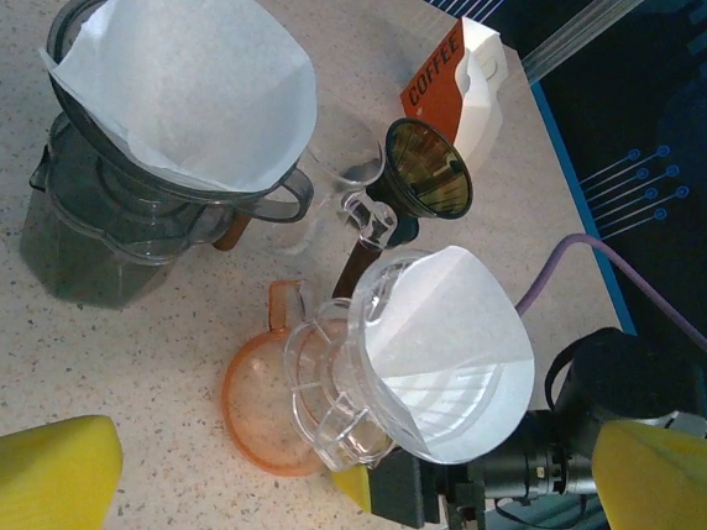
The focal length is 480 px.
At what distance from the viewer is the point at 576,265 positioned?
716mm

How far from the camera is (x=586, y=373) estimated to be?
0.269 m

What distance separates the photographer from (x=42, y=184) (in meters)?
0.226

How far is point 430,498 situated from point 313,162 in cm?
31.2

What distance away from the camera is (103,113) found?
6.22 inches

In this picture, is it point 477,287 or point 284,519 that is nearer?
point 477,287

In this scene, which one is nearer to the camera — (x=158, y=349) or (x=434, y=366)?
(x=434, y=366)

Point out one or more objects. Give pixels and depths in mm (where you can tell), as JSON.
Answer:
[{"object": "dark green dripper", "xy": [429, 171], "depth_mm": 492}, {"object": "white coffee filter", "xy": [448, 350], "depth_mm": 228}, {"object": "filter box", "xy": [454, 78], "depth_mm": 519}, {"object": "clear dripper", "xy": [324, 381]}, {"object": "dark carafe", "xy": [89, 232], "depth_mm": 226}]

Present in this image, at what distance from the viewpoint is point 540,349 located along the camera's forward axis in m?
0.583

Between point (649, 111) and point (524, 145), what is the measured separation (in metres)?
0.215

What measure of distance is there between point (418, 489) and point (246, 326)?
16.7 centimetres

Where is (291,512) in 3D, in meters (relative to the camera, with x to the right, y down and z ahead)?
(-0.043, 0.171, 0.329)

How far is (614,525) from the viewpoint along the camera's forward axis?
8.7 cm

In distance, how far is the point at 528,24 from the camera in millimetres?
849

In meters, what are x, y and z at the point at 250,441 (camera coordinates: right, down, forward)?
(-0.072, 0.122, 0.331)

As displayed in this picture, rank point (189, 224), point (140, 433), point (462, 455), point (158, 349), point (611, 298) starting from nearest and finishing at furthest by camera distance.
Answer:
point (462, 455), point (189, 224), point (140, 433), point (158, 349), point (611, 298)

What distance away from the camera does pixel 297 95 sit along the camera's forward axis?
0.214m

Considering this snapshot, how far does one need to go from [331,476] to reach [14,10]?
41.8 centimetres
